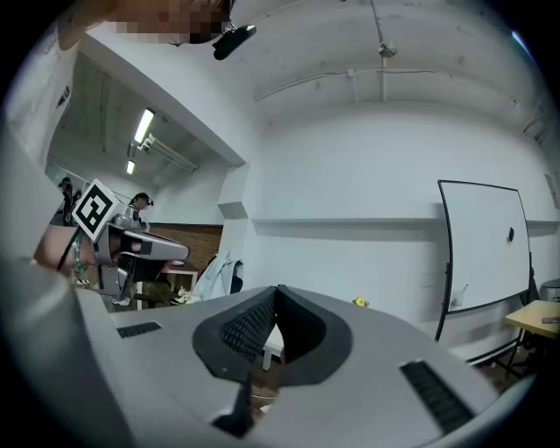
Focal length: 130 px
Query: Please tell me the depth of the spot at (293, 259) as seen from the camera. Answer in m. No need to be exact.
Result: ~1.22 m
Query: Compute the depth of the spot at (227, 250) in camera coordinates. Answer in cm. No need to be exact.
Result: ~101 cm
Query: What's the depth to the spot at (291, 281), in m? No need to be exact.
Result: ~1.16 m
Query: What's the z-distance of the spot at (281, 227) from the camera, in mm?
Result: ~1380 mm
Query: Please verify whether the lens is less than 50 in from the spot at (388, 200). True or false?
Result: true
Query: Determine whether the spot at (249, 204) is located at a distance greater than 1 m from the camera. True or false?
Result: true
